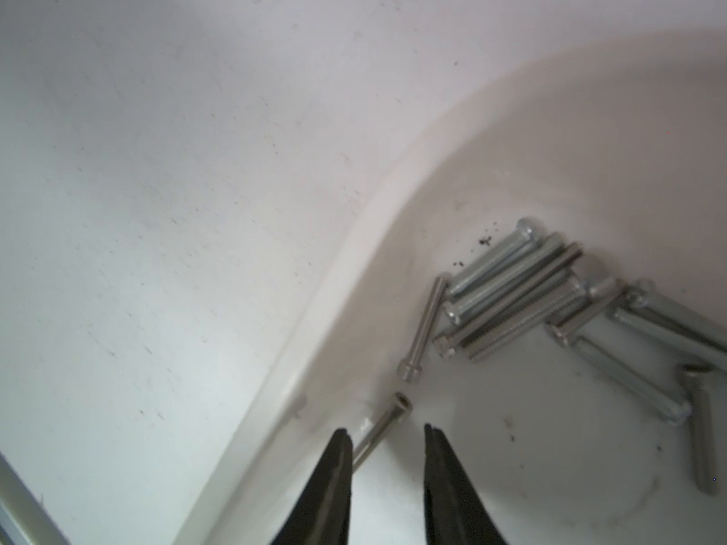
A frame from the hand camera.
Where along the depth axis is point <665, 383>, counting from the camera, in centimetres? About 9.1 centimetres from the camera.
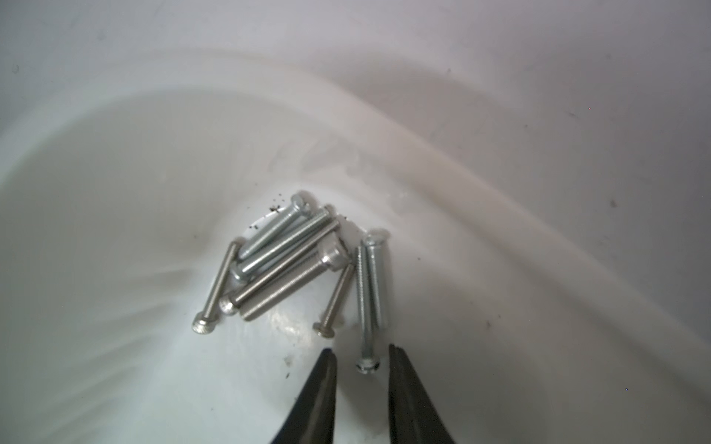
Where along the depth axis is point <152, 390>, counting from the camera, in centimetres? About 10.5 centimetres from the camera.
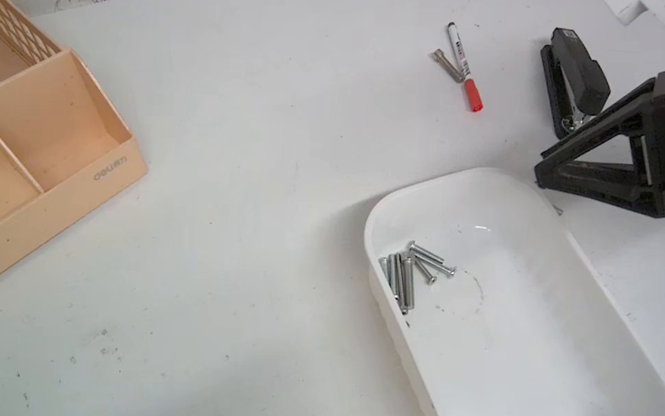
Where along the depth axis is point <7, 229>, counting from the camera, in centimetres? About 37.3 centimetres from the camera.
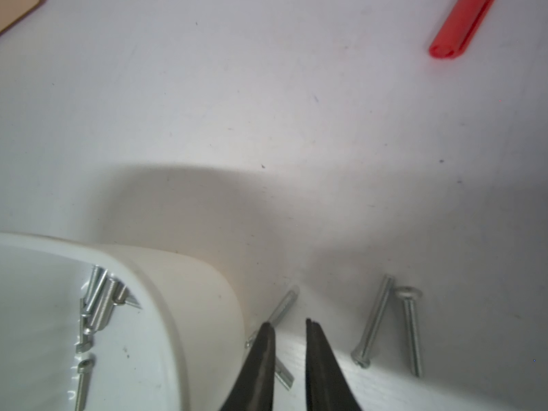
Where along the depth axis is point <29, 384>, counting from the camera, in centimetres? About 15.9 centimetres from the camera.
